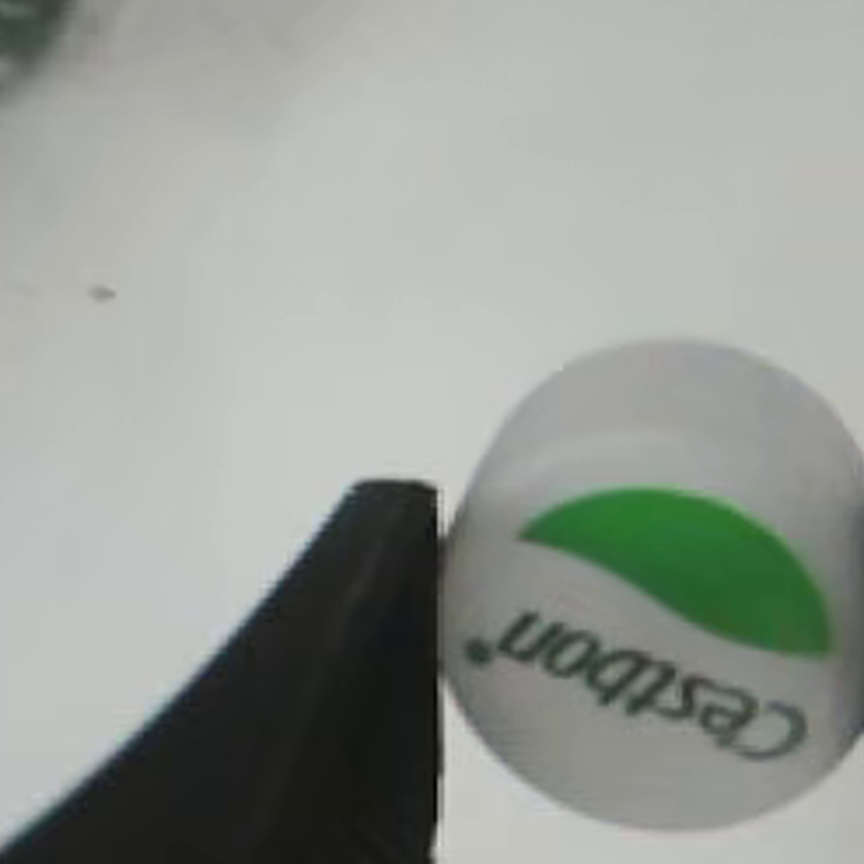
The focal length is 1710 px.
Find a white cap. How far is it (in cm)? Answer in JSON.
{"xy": [662, 596], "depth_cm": 11.3}
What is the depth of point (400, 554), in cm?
10.5
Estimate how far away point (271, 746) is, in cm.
8.4
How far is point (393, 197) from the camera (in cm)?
34.4
